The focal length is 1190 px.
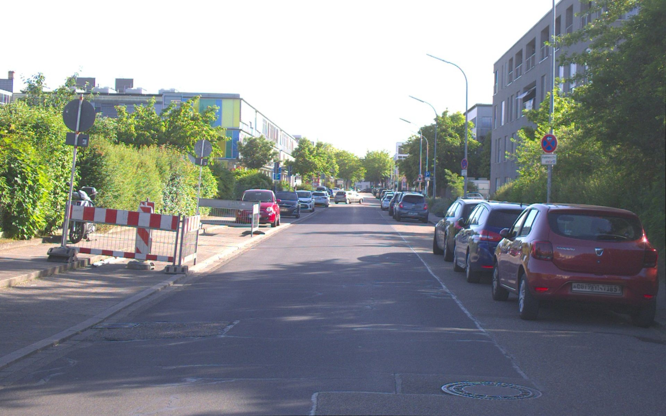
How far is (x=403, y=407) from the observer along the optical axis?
858 cm

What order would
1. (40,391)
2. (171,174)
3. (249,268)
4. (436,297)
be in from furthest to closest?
(171,174) > (249,268) > (436,297) > (40,391)

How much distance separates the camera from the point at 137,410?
27.8 feet

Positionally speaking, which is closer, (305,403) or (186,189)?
(305,403)

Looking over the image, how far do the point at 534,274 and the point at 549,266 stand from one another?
79cm

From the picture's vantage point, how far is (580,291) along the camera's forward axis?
14.7m

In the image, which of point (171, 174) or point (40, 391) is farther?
point (171, 174)

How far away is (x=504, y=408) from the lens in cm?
870

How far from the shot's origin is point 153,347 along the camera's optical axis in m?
12.2

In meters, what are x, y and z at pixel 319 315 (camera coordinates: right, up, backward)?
(-0.13, -1.40, -14.96)

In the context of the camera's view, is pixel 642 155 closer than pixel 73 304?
No

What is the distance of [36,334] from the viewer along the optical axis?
12979 millimetres

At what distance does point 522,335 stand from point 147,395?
5668 mm

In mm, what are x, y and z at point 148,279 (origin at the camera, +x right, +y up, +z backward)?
(-3143, -1295, -20529)

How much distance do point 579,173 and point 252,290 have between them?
2074 cm

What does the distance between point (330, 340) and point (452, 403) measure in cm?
386

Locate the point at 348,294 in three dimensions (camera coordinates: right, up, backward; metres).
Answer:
(0.27, -1.36, -18.04)

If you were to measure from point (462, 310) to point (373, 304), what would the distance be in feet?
4.13

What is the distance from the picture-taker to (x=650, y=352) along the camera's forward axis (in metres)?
12.8

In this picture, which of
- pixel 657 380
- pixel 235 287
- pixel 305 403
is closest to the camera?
pixel 305 403

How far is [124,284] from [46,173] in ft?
22.2

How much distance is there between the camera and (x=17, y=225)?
81.4 feet

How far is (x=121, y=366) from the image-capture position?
10655 mm
